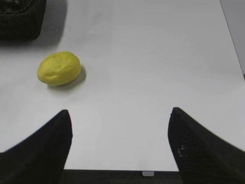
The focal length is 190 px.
[request] narrower than 0.15 metres, the lemon located at column 59, row 68? Reply YES or NO.
[reply] YES.
